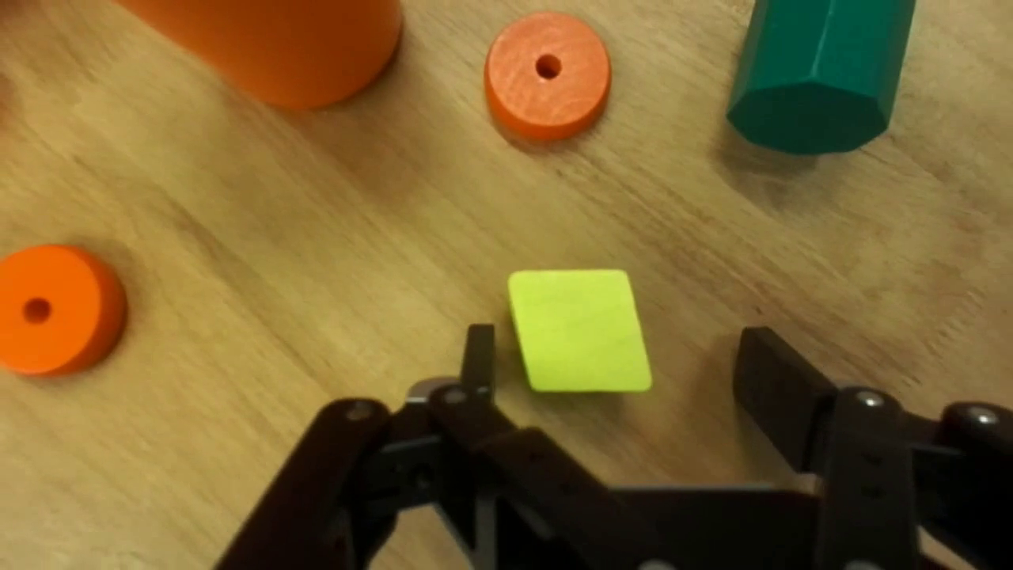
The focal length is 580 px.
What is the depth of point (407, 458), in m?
0.11
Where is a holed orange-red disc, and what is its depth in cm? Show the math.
Position in the image: (546, 91)
Edge pixels: (484, 77), (611, 77)
Size in pixels = 611 - 484 = 127 px
Physical size ≈ 3.6 cm
Depth = focal length * physical size / size in pixels = 580 * 3.6 / 127 = 16.4 cm
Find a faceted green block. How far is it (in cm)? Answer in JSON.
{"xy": [819, 75], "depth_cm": 13.9}
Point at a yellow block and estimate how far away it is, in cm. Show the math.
Position in the image: (582, 332)
Edge pixels: (515, 332), (641, 330)
Size in pixels = sqrt((641 - 515)^2 + (332 - 330)^2) = 126 px
Physical size ≈ 2.9 cm
Depth = focal length * physical size / size in pixels = 580 * 2.9 / 126 = 13.3 cm
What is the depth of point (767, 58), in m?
0.15
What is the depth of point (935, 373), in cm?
16.7
